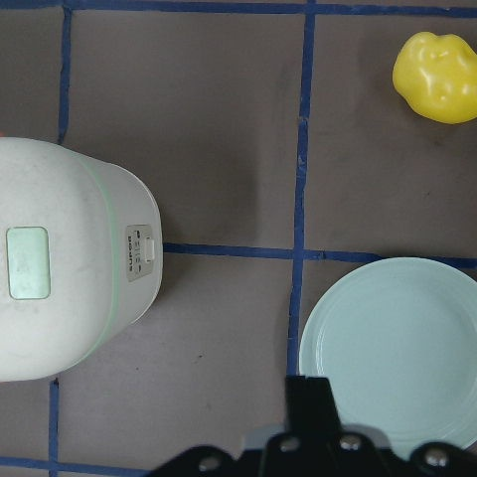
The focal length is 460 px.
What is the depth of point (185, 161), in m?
0.464
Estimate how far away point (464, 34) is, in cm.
44.1
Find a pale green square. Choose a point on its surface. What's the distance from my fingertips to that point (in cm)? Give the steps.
Where the fingertips would meet: at (307, 408), depth ≈ 16.0 cm
Pale green square: at (28, 262), depth ≈ 28.6 cm
Forward = object depth - fingertip depth = 28.6 - 16.0 = 12.6 cm
Right of the fingertips ≈ -16.5 cm
Down from the fingertips ≈ -4.3 cm
Distance = sqrt(forward^2 + right^2 + down^2) = sqrt(12.6^2 + (-16.5)^2 + (-4.3)^2) = 21.2 cm
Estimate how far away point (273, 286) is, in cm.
46.6
